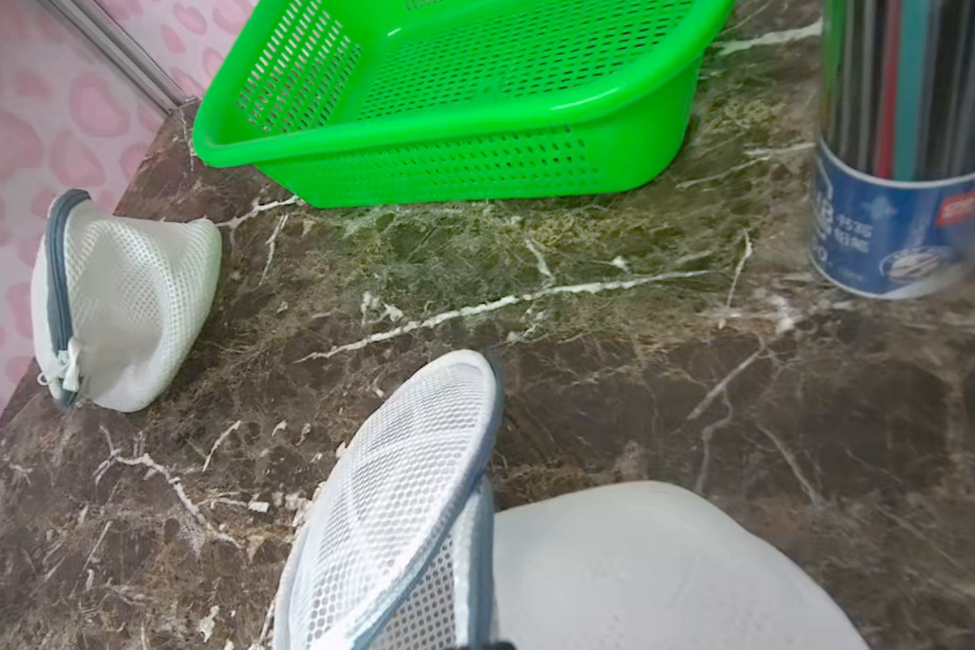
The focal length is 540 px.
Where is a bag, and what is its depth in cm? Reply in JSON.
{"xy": [123, 285], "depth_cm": 39.8}
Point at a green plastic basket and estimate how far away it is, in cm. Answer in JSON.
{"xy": [479, 32], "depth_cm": 45.6}
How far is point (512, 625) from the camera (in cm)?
17.8
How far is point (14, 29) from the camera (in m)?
0.61
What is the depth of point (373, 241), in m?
0.41
